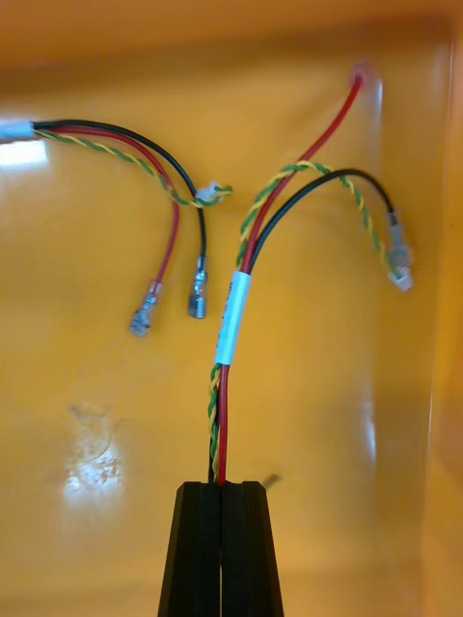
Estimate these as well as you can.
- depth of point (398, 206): 0.133 meters
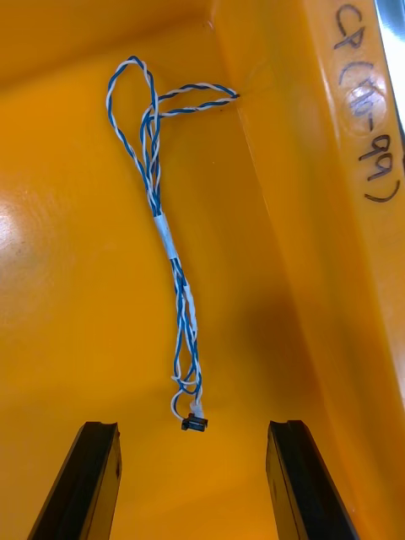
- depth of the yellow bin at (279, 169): 0.128 meters
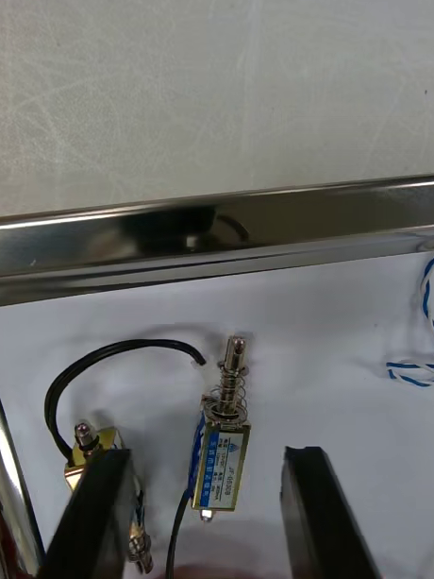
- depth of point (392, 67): 0.104 meters
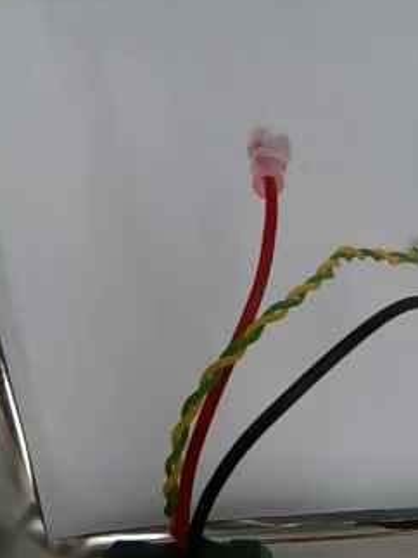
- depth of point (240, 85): 0.202 meters
